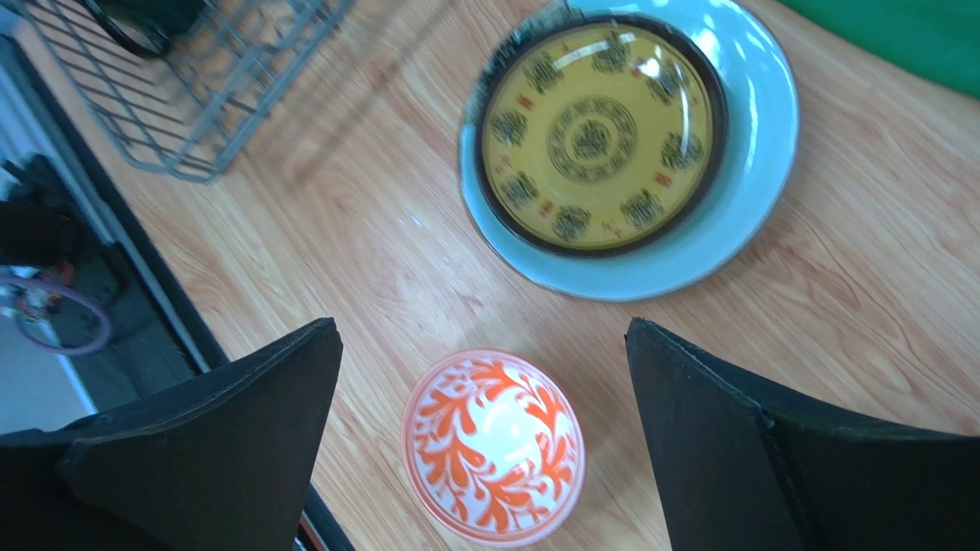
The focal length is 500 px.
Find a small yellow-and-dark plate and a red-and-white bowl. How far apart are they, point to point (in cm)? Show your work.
Small yellow-and-dark plate: pixel (598, 132), depth: about 30.9 cm
Red-and-white bowl: pixel (492, 446), depth: about 33.5 cm
Offset in the image plane: about 21.6 cm
Depth offset = 33.5 - 30.9 = 2.6 cm
Total distance = sqrt(offset in the image plane^2 + depth offset^2) = sqrt(21.6^2 + 2.6^2) = 21.8 cm
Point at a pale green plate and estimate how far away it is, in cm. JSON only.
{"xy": [753, 172], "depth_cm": 27.0}
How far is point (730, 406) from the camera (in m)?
0.085
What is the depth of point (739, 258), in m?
0.303
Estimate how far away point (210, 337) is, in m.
0.444
